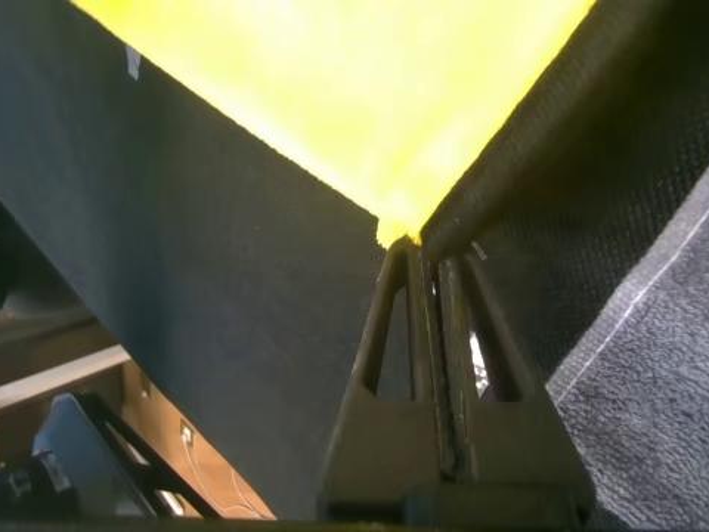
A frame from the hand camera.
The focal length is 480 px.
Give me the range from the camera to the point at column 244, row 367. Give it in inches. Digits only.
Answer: 10.3
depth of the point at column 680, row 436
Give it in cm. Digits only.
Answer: 10.6
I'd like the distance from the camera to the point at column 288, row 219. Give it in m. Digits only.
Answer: 0.203
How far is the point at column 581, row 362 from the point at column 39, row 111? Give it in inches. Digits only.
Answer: 16.1
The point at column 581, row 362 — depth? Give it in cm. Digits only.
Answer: 12.0
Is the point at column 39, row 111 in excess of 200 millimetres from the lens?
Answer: Yep.
